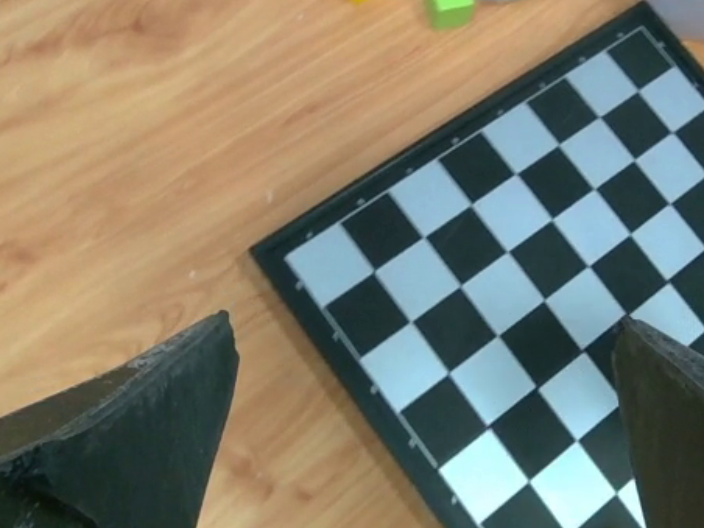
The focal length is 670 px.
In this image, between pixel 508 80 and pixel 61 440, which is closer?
pixel 61 440

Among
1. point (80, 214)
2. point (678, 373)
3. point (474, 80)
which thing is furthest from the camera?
point (474, 80)

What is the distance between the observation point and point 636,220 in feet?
1.307

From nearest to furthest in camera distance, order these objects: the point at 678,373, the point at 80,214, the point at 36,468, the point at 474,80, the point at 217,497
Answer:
the point at 36,468
the point at 678,373
the point at 217,497
the point at 80,214
the point at 474,80

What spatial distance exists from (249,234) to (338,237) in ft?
0.184

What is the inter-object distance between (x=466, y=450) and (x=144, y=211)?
231 millimetres

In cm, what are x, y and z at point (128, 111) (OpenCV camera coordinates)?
(-13.4, -9.3, 42.5)

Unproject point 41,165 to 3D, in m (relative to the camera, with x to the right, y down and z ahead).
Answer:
(-0.180, -0.058, 0.415)

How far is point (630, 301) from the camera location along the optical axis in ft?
1.265

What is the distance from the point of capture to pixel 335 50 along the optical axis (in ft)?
1.448

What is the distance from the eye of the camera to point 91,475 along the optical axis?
3.51 inches

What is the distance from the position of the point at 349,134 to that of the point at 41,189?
183mm

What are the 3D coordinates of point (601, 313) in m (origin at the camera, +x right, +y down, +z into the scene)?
(0.148, 0.029, 0.384)

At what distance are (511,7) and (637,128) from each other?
12.5 centimetres

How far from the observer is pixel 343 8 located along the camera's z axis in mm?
449

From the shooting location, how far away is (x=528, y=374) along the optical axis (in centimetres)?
37.4

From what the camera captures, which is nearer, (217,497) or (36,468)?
(36,468)

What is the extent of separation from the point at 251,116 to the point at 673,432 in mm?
361

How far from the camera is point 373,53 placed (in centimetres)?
44.2

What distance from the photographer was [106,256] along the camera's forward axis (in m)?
0.403

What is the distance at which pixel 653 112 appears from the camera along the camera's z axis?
417 mm

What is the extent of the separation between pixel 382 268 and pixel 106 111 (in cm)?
19.4

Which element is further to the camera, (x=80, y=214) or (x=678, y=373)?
(x=80, y=214)
